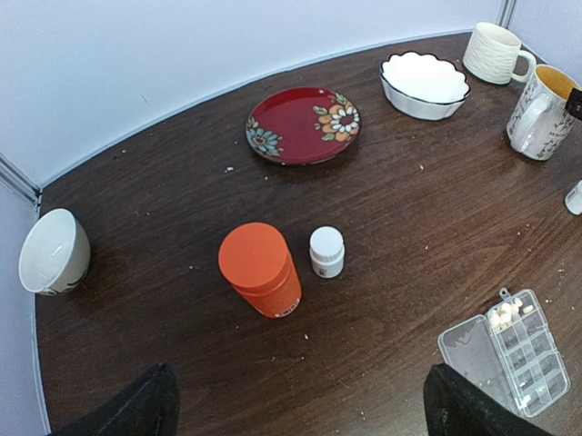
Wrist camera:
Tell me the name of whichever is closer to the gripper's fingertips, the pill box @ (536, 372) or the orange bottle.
orange bottle

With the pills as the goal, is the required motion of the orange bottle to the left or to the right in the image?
right

